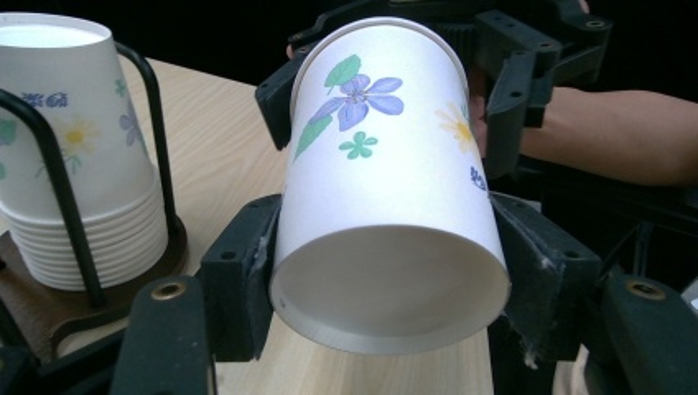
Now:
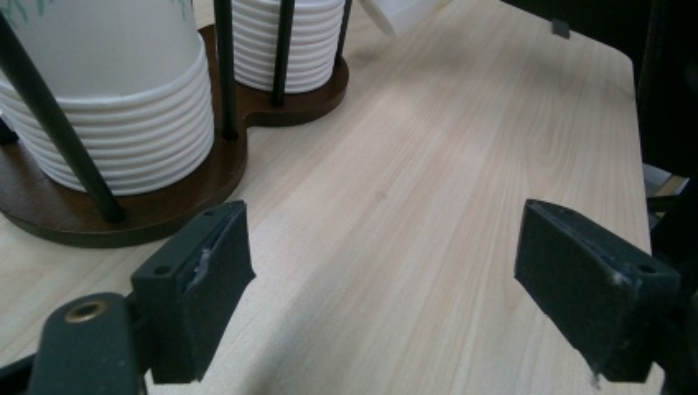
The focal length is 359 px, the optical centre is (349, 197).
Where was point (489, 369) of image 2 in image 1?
out of view
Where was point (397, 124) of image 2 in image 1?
hidden
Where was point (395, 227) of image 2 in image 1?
out of view
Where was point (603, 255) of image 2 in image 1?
on the gripper
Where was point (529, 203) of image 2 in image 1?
on the gripper
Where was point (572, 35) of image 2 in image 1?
hidden
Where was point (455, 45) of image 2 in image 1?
hidden
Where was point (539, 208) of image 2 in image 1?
on the gripper
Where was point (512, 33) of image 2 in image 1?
hidden
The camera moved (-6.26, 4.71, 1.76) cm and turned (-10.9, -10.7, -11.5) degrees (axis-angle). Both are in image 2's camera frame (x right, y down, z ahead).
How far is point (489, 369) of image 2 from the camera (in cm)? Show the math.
Same point in image 1: out of view, so can't triangulate
Depth ≈ 14.5 cm
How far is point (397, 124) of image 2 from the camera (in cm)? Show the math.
Same point in image 1: hidden, so can't triangulate
Depth ≈ 23.8 cm
